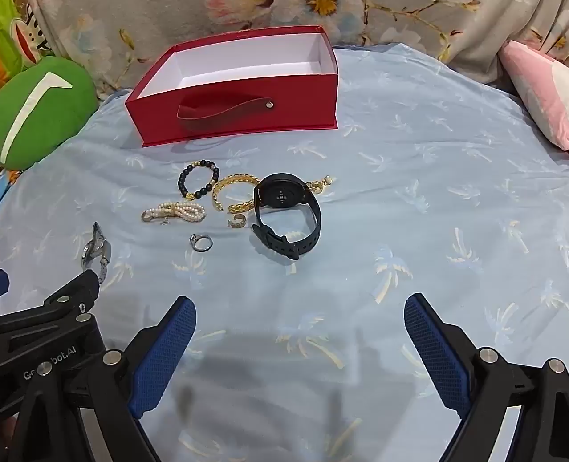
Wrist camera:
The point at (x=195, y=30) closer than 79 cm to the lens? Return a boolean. True
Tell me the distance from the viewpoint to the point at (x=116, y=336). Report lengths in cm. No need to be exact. 21
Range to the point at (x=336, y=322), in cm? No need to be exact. 21
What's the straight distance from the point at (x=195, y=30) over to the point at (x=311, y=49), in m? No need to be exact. 0.28
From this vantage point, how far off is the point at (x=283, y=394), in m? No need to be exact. 0.17
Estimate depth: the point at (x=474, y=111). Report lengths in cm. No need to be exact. 44
